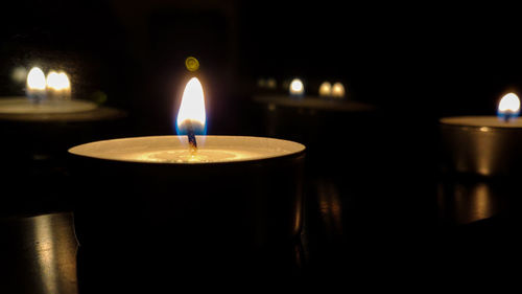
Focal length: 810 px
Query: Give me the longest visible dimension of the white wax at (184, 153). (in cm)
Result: 4.2 cm
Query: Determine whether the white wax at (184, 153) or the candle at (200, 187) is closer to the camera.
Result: The candle
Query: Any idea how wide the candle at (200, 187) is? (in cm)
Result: 3.4 cm
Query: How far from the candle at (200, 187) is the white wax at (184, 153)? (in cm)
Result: 2.8 cm
